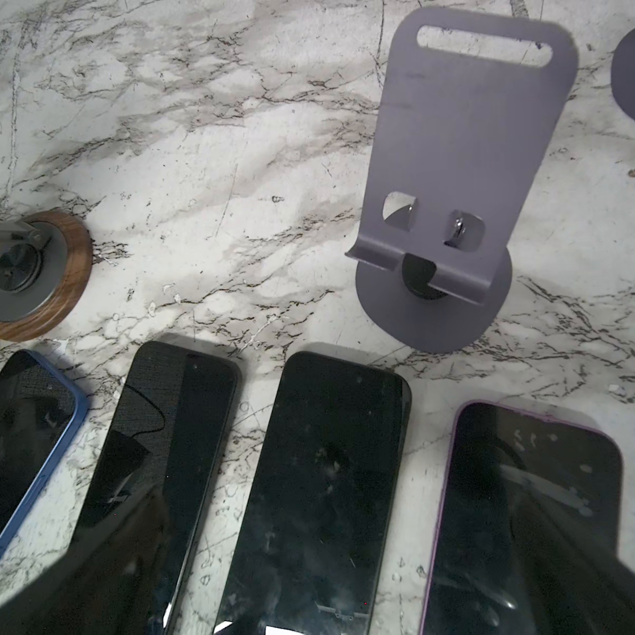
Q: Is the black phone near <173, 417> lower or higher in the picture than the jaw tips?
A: higher
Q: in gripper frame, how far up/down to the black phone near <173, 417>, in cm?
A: 5.7 centimetres down
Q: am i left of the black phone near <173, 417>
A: no
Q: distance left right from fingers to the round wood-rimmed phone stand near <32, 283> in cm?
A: 22.0 centimetres left
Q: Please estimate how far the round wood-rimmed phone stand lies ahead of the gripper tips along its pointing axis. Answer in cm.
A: approximately 16.7 centimetres
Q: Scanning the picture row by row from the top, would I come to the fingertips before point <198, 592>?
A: yes
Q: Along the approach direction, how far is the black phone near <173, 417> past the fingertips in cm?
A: approximately 9.5 centimetres
